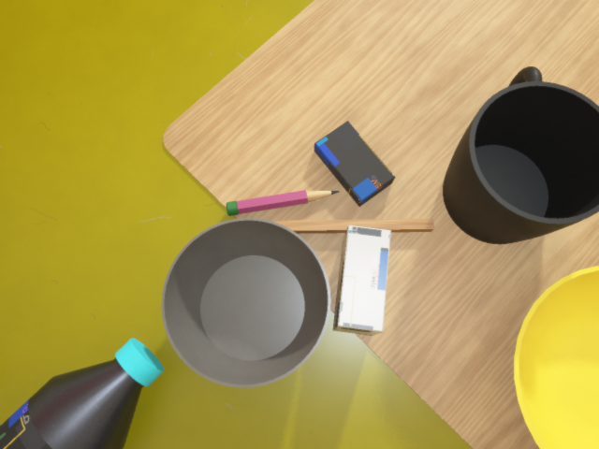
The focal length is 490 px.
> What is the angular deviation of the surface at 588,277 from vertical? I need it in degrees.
28
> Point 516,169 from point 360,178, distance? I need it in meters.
0.12
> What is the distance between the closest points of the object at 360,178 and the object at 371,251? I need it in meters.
0.03
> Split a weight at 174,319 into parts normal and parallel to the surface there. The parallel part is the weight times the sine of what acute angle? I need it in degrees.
76
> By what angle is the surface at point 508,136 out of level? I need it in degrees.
83
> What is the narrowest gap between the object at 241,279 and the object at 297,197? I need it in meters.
0.03
